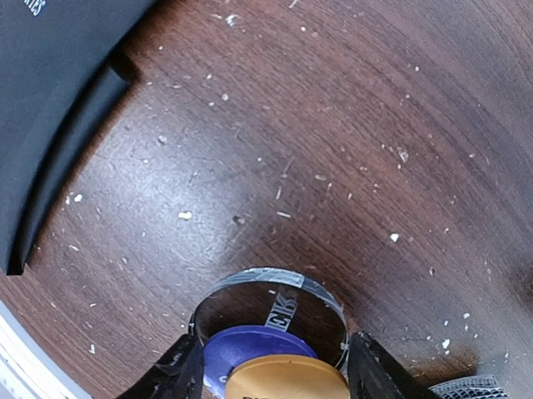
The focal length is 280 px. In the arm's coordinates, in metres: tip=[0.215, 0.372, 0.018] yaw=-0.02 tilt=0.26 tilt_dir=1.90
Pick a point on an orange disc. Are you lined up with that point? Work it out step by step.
Orange disc: pixel (287, 381)
Going straight down, the gripper lands at: (274, 349)
Offset right in the image ≈ 0.005 m
Offset up in the image ≈ 0.005 m (measured in the arm's xy plane; from this camera angle, the point appears below the landing spot)
Image right, in the arm's axes = (cos(yaw), sin(yaw)) = (cos(-0.02), sin(-0.02)) = (1.000, -0.020)
Image up, in the arm's axes = (-sin(yaw), cos(yaw)) = (0.020, 1.000)
Move = offset right × image right + offset up × image up = 0.005 × (1.000, -0.020) + 0.005 × (0.020, 1.000) = (0.005, 0.005) m
New position = tip + move = (0.215, 0.372) + (0.005, 0.005) = (0.220, 0.377) m
Distance to move = √(0.005² + 0.005²) = 0.007 m
Lined up (within 0.02 m)? 0.007 < 0.02, so yes
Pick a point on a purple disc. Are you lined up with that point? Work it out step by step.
Purple disc: pixel (250, 345)
Going straight down, the gripper lands at: (274, 349)
Offset right in the image ≈ -0.006 m
Offset up in the image ≈ 0.012 m
Image right, in the arm's axes = (cos(yaw), sin(yaw)) = (cos(-0.02), sin(-0.02)) = (1.000, -0.020)
Image up, in the arm's axes = (-sin(yaw), cos(yaw)) = (0.020, 1.000)
Move = offset right × image right + offset up × image up = -0.006 × (1.000, -0.020) + 0.012 × (0.020, 1.000) = (-0.006, 0.012) m
New position = tip + move = (0.215, 0.372) + (-0.006, 0.012) = (0.209, 0.384) m
Distance to move = √((-0.006)² + 0.012²) = 0.013 m
Lined up (within 0.02 m)? 0.013 < 0.02, so yes
